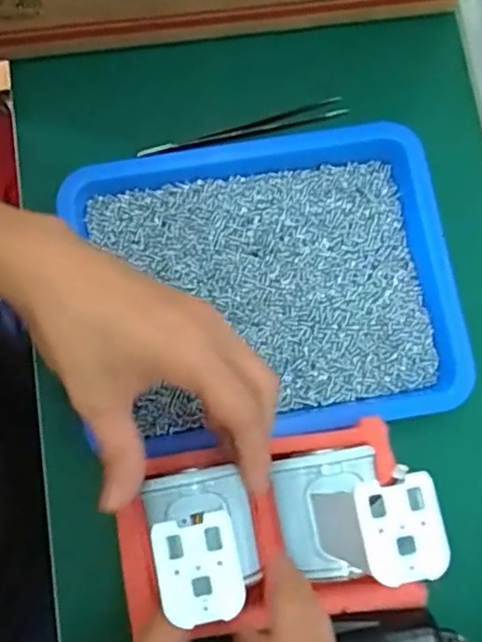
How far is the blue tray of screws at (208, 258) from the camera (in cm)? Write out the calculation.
Endpoints: (56, 214), (425, 157)
Real size ≈ 22.0 cm
Apparent size = √((425 − 56)² + (214 − 157)²) = 373 px
Focal length ≈ 630 px
Depth = focal length × real size / apparent size = 630 × 22.0 / 373 = 37.2 cm
